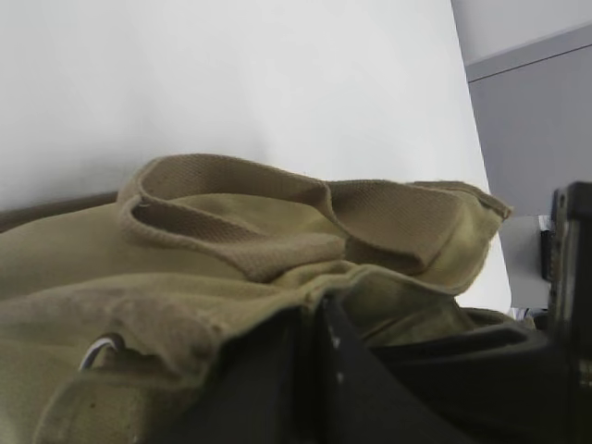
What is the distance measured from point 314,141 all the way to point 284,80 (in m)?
0.046

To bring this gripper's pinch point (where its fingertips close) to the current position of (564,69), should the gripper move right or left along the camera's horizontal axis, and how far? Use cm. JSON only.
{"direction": "right", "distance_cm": 34.4}

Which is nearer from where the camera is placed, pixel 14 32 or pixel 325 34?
pixel 14 32

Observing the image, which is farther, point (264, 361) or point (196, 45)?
point (196, 45)

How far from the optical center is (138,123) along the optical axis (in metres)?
0.214

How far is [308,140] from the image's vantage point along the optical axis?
1.016 feet

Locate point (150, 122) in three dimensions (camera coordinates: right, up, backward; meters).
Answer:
(-0.071, 0.042, -0.219)

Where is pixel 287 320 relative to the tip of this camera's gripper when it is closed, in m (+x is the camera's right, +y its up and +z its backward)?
(-0.005, 0.008, 0.021)

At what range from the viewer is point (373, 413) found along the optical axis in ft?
0.224

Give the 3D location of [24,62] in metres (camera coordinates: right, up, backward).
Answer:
(-0.108, 0.058, -0.181)

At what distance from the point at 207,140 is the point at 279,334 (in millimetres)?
169

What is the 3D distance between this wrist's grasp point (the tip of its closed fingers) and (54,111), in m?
0.142

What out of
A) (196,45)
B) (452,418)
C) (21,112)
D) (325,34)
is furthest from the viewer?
(325,34)

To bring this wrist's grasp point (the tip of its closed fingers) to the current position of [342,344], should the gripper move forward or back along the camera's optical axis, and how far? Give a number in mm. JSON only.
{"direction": "back", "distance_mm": 30}

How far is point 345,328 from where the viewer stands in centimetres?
9.6

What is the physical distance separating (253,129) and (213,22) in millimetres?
62

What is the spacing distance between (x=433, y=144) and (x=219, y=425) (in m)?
0.454

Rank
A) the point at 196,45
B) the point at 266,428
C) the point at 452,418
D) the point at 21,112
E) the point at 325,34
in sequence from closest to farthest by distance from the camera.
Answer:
the point at 266,428, the point at 452,418, the point at 21,112, the point at 196,45, the point at 325,34

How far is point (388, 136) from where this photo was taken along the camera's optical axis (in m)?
0.396

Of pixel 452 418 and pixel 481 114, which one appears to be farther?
pixel 481 114

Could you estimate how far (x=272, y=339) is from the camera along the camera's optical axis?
0.299 ft

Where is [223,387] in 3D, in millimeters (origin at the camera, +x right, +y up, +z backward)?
(-12, -30, -76)

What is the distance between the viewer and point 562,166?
2.128 ft

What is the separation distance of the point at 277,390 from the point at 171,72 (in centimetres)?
19.4

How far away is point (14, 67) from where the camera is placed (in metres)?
0.178

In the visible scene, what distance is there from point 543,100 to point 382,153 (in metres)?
0.371

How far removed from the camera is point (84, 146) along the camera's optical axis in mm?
195
